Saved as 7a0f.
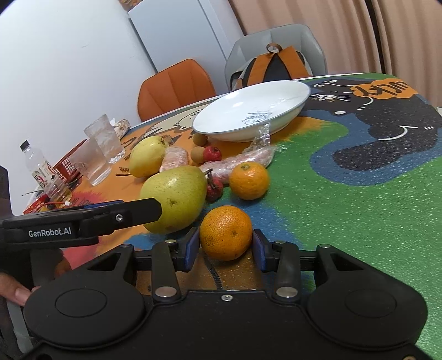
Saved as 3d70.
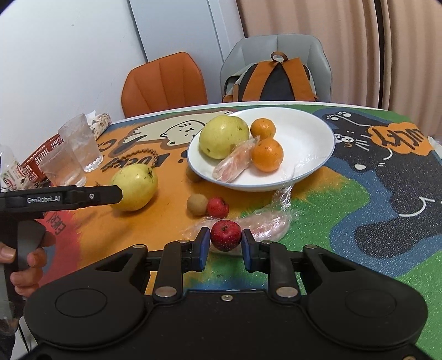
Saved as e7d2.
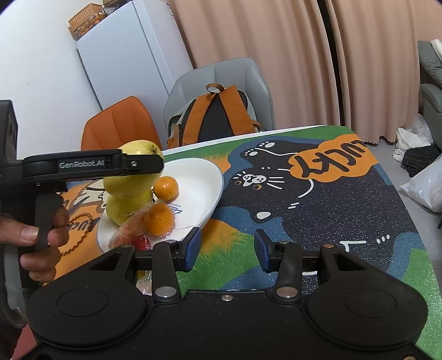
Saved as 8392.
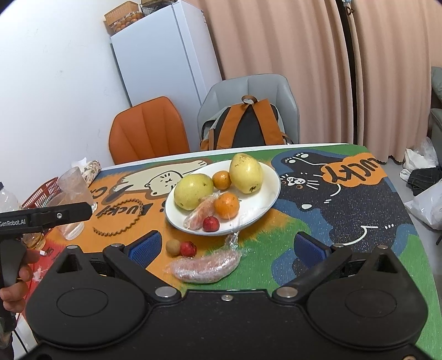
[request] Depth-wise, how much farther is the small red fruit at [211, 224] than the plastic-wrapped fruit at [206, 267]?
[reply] 6.4 centimeters
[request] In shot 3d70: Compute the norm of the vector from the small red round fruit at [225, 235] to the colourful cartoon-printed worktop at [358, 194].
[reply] 18.4 centimeters
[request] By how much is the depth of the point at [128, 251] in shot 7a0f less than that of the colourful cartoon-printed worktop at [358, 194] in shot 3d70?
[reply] 13.2 centimeters
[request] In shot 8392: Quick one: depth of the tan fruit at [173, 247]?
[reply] 29.9 centimeters
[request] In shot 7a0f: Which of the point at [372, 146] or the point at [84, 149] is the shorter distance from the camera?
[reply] the point at [372, 146]
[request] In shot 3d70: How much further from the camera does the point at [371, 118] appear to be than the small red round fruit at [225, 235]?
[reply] 20.8 centimeters
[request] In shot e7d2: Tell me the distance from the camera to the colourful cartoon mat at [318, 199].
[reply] 24.2 centimeters
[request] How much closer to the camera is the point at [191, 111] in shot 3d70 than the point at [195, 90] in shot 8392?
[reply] 55.4 centimeters
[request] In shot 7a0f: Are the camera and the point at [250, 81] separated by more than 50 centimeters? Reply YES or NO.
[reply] YES
